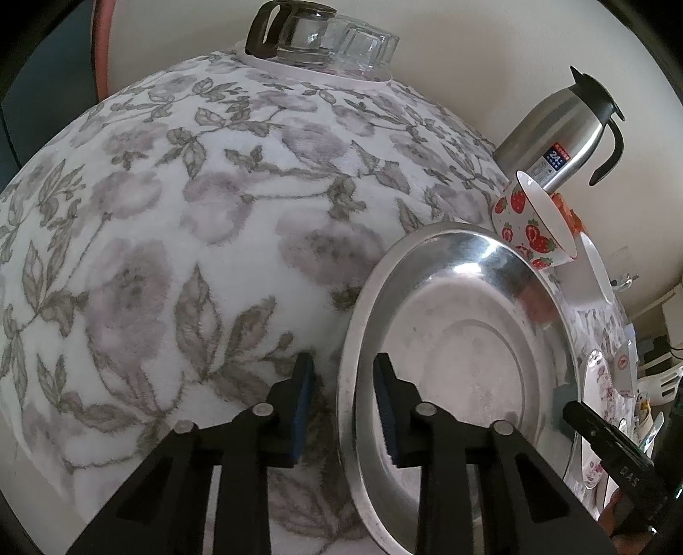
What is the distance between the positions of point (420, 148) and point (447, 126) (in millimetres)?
155

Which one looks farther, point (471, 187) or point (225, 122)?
point (471, 187)

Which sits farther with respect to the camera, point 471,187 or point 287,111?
point 471,187

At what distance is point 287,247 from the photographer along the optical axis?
0.15m

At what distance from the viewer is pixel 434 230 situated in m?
0.15

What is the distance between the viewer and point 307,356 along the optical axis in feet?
0.36

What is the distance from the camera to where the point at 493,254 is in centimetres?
17.8

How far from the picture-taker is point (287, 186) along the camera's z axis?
16.8 cm

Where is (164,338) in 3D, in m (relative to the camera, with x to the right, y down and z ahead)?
(-0.086, 0.022, 0.106)

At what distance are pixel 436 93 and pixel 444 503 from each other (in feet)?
1.96

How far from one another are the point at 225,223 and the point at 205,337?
6.9 centimetres

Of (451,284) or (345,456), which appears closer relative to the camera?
(345,456)

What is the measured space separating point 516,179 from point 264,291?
9.66 inches

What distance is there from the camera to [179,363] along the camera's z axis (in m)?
0.10

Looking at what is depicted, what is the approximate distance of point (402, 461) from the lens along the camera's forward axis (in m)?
0.06

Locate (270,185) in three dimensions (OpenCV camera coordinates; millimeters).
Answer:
(-47, -73, 163)

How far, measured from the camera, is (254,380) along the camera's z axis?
114 millimetres

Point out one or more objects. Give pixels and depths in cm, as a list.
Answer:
- strawberry bowl (529,222): 18.8 cm
